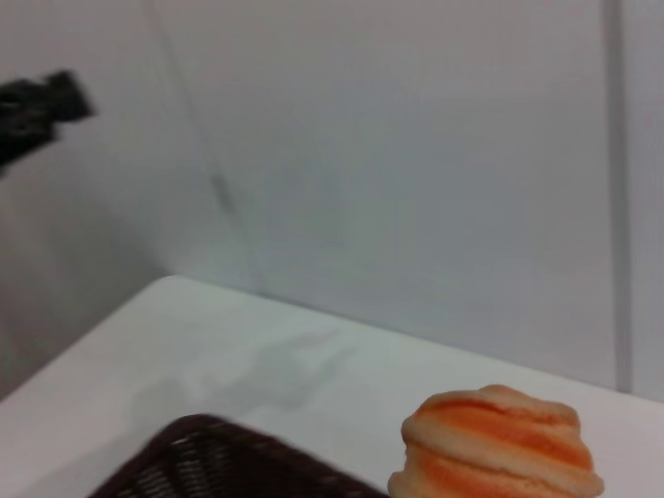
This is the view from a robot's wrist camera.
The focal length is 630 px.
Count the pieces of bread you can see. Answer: There is one piece of bread in view.
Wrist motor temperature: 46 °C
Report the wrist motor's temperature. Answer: 46 °C
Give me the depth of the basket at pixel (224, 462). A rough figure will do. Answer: About 0.47 m
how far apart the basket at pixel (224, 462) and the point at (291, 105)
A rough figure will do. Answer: About 0.29 m
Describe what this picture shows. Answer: A striped orange and cream bread roll and part of a dark woven basket are in front of a white table, with pale panels behind and a blurry dark object at the left edge.
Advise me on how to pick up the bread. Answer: Grip it gently from the sides with light force so it doesn't get squashed.
